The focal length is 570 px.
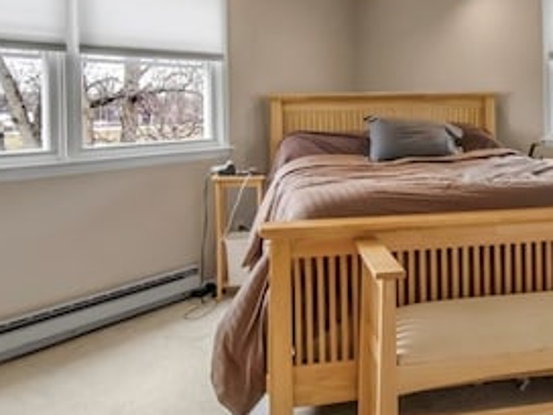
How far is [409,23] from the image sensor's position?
174 inches

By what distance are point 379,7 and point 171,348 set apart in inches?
124

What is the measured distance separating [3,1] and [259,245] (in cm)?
174

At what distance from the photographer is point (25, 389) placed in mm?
2712

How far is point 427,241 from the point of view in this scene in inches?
80.6

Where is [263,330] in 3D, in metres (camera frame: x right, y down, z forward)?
(-0.02, 0.43, 2.20)

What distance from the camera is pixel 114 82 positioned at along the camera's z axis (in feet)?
11.4

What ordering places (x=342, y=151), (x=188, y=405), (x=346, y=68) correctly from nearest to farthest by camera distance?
(x=188, y=405), (x=342, y=151), (x=346, y=68)

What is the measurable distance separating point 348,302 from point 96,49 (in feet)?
6.75

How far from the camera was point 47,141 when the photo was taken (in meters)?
3.20

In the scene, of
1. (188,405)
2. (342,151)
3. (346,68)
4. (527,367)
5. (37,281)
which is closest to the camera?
(527,367)

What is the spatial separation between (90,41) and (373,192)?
6.45ft

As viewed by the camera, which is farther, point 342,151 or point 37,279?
point 342,151

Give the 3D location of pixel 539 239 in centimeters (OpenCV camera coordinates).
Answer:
(102, 12, 208)

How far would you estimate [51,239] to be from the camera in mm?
3158

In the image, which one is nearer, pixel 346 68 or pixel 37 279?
pixel 37 279

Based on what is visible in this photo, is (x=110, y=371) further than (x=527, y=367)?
Yes

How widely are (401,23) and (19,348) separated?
339 cm

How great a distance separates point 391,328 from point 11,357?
6.72ft

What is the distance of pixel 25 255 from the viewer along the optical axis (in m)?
3.07

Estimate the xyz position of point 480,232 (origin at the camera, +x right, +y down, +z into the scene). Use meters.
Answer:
(0.77, 0.09, 2.06)

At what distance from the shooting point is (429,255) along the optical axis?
2146 mm

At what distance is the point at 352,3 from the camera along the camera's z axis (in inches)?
185
